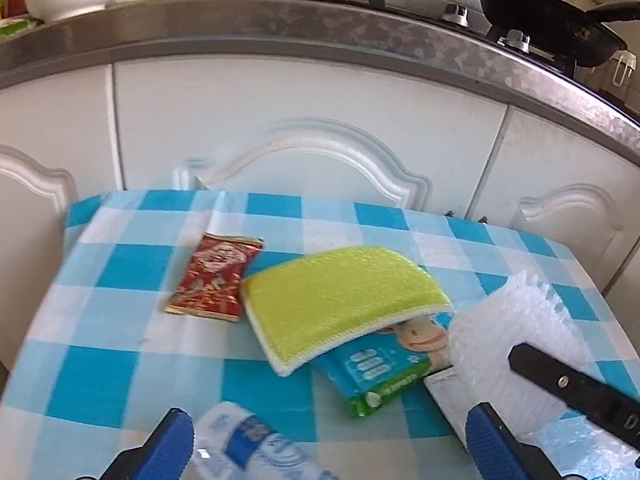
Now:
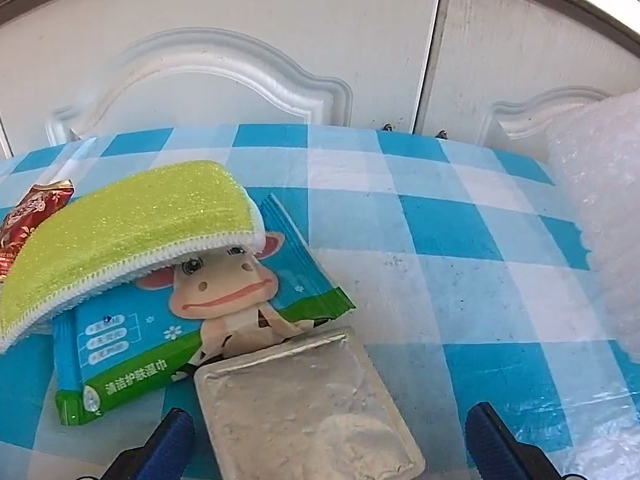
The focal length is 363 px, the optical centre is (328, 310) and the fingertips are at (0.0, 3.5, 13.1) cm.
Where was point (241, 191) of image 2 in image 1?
[432, 279]
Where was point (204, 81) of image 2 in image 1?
[330, 163]
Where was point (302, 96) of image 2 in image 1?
[398, 185]
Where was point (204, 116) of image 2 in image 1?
[324, 190]
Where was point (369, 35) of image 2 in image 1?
[453, 148]
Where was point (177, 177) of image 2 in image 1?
[378, 259]
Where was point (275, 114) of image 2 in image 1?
[377, 196]
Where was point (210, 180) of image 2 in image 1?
[410, 268]
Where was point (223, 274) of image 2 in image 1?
[422, 326]
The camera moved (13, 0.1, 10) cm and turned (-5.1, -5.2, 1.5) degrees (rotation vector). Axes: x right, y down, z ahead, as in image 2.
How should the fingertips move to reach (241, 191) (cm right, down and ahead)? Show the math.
In image 1: (432, 279)
Lens distortion: small
With the camera's turn undone = (432, 279) rotated by (5.1, 5.2, -1.5) degrees = (469, 241)
Shift in x = 469 - 241 = 228 px
Pixels from centre = 469 - 328 = 141 px
Depth = (focal length × move right - pixels from centre × move ahead) / shift = (363 × 13 - 141 × 10) / 228 = (4719 - 1410) / 228 = 3309 / 228 = 14.5 cm
Right of the camera ≈ -3.7 cm
Down from the camera ≈ -5.1 cm
Offset = (right, down, depth) - fingertips = (-3.7, -5.1, 14.5) - (0.0, 3.5, 13.1) = (-3.7, -8.6, 1.4) cm
Between the fingers? no
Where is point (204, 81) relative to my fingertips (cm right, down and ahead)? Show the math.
In image 1: (330, 163)
Lens distortion: too large to triangulate
Estimated depth ≈ 23.8 cm
Right of the camera ≈ -10.0 cm
Down from the camera ≈ -18.5 cm
Offset = (right, down, depth) - fingertips = (-10.0, -18.5, 23.8) - (0.0, 3.5, 13.1) = (-10.0, -22.0, 10.7) cm
Between the fingers? no
